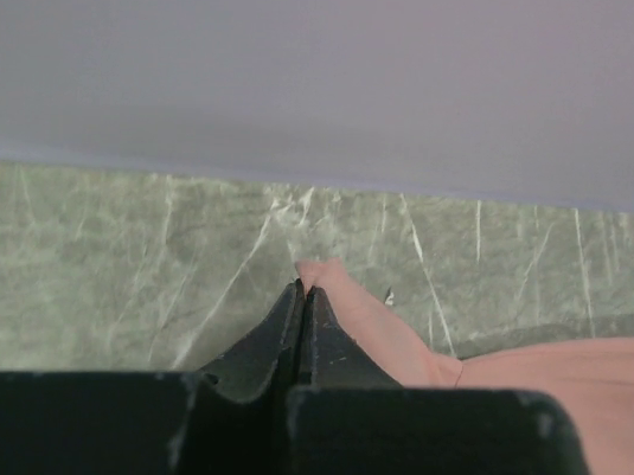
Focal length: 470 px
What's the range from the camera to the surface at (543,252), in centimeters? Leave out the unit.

45.8

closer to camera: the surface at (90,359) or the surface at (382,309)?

surface at (90,359)

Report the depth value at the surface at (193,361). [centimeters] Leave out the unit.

27.9

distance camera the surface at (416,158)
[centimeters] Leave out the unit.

35.7

